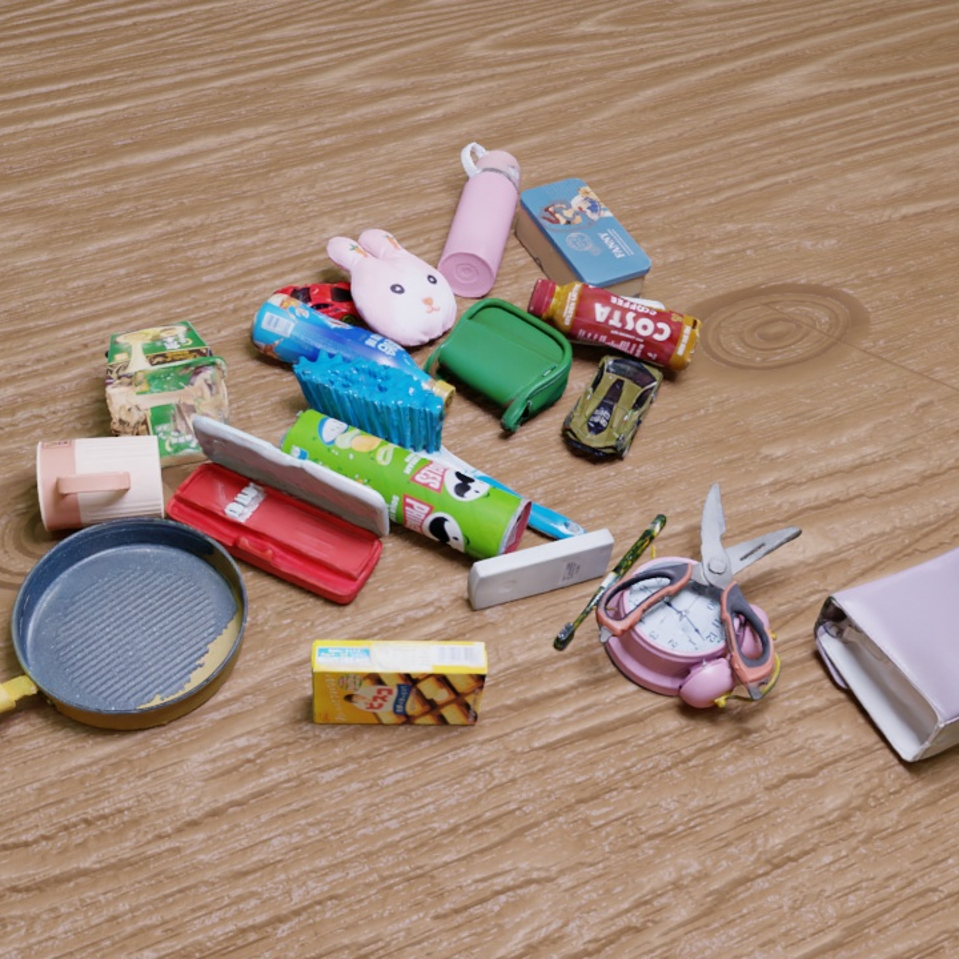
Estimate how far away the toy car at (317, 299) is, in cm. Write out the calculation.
Edges: (277, 292), (366, 323)
Physical span parallel to the image plane ~ 10.2 cm
Apparent span = sqrt((366 - 277)**2 + (323 - 292)**2) = 94 px
Focal length ~ 1220 px
Distance from the camera = focal length * physical span / apparent span = 1220 * 10.2 / 94 = 132.4 cm
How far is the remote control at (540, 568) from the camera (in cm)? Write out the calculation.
Edges: (467, 589), (612, 549)
Physical span parallel to the image plane ~ 13.5 cm
Apparent span = sqrt((612 - 467)**2 + (589 - 549)**2) = 150 px
Distance from the camera = focal length * physical span / apparent span = 1220 * 13.5 / 150 = 109.8 cm
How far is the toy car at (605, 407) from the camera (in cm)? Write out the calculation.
Edges: (634, 359), (585, 455)
Physical span parallel to the image plane ~ 11.0 cm
Apparent span = sqrt((634 - 585)**2 + (455 - 359)**2) = 108 px
Distance from the camera = focal length * physical span / apparent span = 1220 * 11.0 / 108 = 124.3 cm
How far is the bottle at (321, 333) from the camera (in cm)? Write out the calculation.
Edges: (255, 316), (450, 401)
Physical span parallel to the image plane ~ 21.6 cm
Apparent span = sqrt((450 - 255)**2 + (401 - 316)**2) = 213 px
Distance from the camera = focal length * physical span / apparent span = 1220 * 21.6 / 213 = 123.7 cm
